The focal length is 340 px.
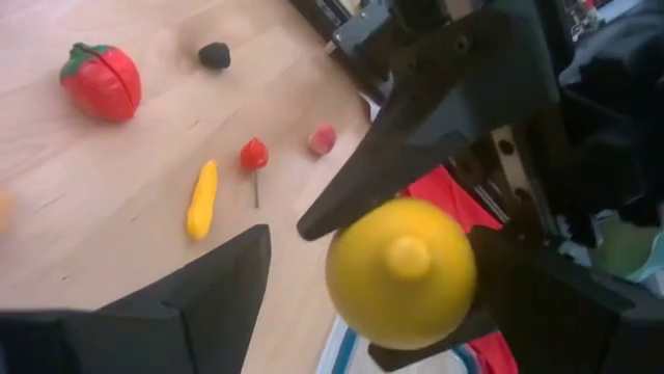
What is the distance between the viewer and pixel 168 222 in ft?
0.768

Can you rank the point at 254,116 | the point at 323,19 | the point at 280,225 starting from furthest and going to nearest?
the point at 323,19 → the point at 254,116 → the point at 280,225

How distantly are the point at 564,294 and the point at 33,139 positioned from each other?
268 mm

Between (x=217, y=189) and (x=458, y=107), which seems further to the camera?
(x=217, y=189)

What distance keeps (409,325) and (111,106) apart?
8.92 inches

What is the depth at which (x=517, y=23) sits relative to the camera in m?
0.090

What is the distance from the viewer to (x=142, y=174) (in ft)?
0.774

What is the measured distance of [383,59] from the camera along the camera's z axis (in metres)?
0.439

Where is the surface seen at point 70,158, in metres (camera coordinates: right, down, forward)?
(-0.165, -0.017, 0.211)

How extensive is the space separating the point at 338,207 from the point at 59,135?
0.688ft

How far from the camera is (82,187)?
209 millimetres

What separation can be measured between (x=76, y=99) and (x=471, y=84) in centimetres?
23.6

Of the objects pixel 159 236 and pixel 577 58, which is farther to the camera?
pixel 159 236

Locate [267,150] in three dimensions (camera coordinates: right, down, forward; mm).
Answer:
(-55, -31, 289)

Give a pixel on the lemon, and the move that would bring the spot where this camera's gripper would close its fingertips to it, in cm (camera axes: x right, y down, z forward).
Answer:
(399, 272), offset (0.7, 0.4, -2.3)

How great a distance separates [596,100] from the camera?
11.0cm

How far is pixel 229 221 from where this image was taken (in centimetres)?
26.3

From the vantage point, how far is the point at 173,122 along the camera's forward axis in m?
0.267
